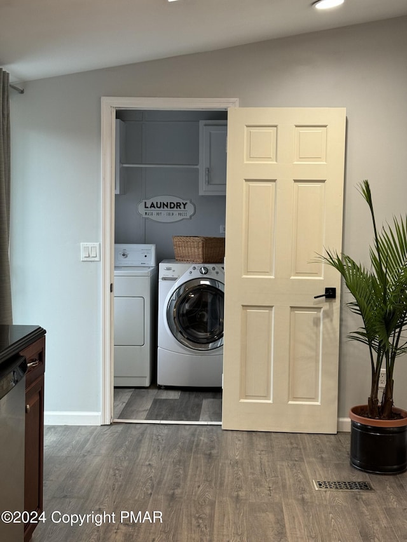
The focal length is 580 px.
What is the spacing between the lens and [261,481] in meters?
3.04

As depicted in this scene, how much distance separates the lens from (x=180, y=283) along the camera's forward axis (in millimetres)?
4805

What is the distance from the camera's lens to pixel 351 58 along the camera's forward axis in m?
3.72

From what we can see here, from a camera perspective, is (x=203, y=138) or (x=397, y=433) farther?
(x=203, y=138)

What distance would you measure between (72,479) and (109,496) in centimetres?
30

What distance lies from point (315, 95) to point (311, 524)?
255 cm

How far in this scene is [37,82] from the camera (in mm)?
3834

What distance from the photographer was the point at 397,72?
371cm

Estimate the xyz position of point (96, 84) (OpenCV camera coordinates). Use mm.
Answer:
(-701, -1223, 3822)

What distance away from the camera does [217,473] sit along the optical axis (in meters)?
3.13

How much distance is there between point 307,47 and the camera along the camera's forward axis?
3.74 m

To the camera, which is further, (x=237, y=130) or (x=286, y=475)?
(x=237, y=130)

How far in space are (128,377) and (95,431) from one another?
3.64 ft

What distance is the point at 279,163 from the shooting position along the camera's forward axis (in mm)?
3711

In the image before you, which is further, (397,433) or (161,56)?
(161,56)

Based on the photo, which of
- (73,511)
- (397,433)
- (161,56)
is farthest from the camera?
(161,56)

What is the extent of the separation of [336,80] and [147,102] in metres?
1.22

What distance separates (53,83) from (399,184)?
7.68 feet

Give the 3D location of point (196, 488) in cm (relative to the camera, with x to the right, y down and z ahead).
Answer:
(-4, 109, 293)

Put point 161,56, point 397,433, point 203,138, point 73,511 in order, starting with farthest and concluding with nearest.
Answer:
point 203,138 > point 161,56 > point 397,433 > point 73,511

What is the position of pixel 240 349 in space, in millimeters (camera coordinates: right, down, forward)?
(238, 509, 3807)

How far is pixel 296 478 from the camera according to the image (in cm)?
309

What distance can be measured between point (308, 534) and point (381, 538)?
31cm
